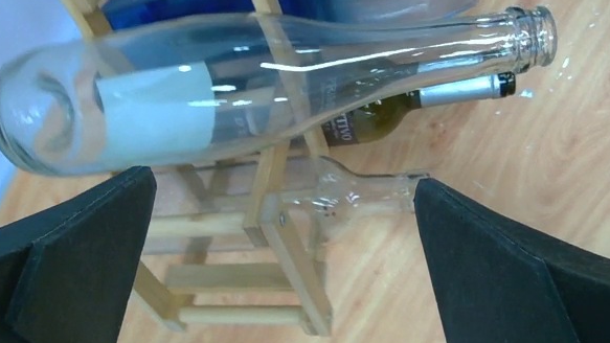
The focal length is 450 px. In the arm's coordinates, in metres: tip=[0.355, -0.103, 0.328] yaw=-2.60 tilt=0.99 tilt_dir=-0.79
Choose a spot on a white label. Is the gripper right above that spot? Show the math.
White label: pixel (160, 116)
Where the gripper would land: (372, 173)
Error right in the image ~ -0.097 m
Error up in the image ~ 0.030 m
Image right, in the arm's axes = (cos(yaw), sin(yaw)) = (cos(-2.60), sin(-2.60)) = (-0.857, -0.516)
Image up, in the arm's axes = (-sin(yaw), cos(yaw)) = (0.516, -0.857)
Move = error right * image right + error up * image up = -0.097 * (-0.857, -0.516) + 0.030 * (0.516, -0.857) = (0.099, 0.024) m
New position = tip + move = (0.355, -0.103) + (0.099, 0.024) = (0.454, -0.079) m
Length of the move = sqrt(0.099**2 + 0.024**2) = 0.102 m
Lined up (within 0.02 m)? 0.102 >= 0.02, so no
